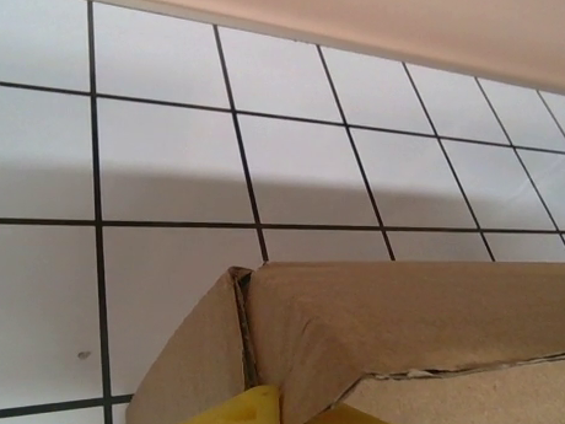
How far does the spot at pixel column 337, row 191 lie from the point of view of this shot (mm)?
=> Approximately 365 millimeters.
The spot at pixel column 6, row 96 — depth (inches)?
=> It's about 11.7 inches away.
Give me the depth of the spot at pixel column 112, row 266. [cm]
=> 26.4 centimeters.
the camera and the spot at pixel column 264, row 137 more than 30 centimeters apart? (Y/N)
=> Y.
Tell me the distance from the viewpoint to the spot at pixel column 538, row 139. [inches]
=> It's about 20.8 inches away.
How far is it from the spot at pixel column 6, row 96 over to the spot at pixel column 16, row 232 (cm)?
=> About 9.8 centimeters.
